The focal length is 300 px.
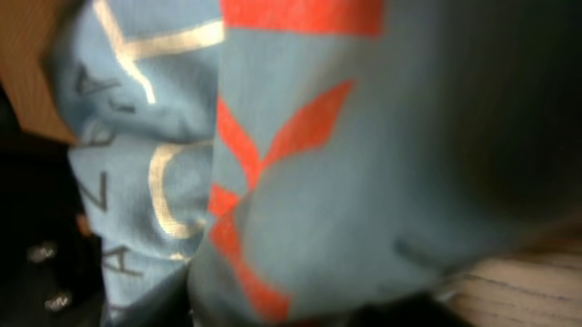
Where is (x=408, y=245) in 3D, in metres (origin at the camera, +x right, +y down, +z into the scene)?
(0.032, 0.022, 0.079)

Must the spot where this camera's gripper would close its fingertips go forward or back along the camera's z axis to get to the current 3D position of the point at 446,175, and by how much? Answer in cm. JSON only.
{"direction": "back", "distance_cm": 1.8}

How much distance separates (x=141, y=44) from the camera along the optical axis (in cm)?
15.3

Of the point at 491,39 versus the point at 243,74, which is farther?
the point at 243,74

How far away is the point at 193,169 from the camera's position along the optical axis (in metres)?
0.12

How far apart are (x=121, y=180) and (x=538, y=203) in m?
0.13

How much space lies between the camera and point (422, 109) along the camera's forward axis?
0.08 meters

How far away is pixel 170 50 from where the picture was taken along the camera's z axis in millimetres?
143

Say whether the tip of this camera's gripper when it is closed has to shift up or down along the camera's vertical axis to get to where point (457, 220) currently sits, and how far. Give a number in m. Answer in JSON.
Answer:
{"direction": "up", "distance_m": 0.019}

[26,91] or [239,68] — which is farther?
[26,91]

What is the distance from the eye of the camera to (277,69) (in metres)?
0.11

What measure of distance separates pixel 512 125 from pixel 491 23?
0.083 ft

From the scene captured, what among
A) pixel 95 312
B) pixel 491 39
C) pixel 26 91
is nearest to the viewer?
pixel 491 39

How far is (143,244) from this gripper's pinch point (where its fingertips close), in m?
0.06

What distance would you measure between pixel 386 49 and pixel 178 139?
0.343 ft

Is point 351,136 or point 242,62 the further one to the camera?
point 242,62

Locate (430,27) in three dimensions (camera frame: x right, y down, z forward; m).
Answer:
(0.037, -0.035, 0.076)

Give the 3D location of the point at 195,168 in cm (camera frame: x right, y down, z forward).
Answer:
(-3.8, 0.3, 12.2)

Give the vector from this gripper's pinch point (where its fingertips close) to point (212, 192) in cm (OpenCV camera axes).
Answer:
(-3.1, -2.3, 2.6)

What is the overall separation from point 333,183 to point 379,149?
0.02 meters

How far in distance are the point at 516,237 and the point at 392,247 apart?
3.6cm

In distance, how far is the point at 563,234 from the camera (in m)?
0.08

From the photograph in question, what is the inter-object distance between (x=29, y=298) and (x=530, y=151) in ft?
0.48

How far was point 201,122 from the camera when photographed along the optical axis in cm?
14.1

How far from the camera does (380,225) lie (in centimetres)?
7.8

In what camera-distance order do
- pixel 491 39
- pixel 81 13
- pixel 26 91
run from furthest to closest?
1. pixel 26 91
2. pixel 81 13
3. pixel 491 39

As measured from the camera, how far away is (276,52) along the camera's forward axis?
0.346ft
